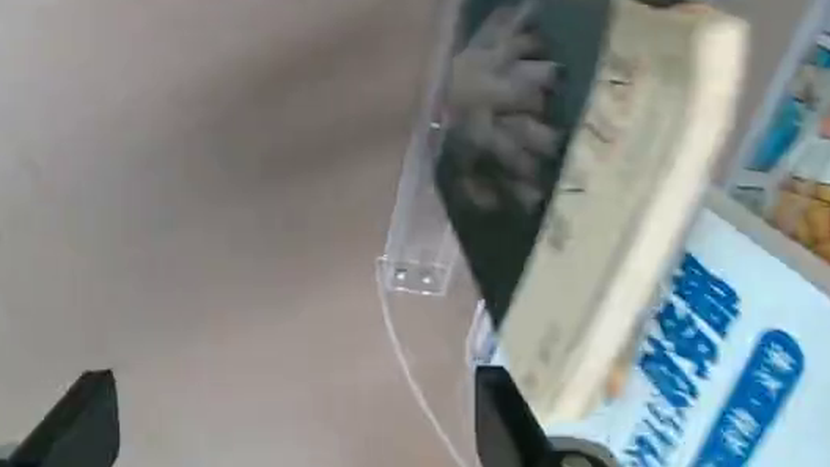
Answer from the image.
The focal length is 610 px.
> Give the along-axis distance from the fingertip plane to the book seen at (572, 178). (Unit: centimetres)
8.4cm.
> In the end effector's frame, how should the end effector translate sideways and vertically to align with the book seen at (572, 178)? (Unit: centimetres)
Right by 10.0cm, up by 3.7cm.
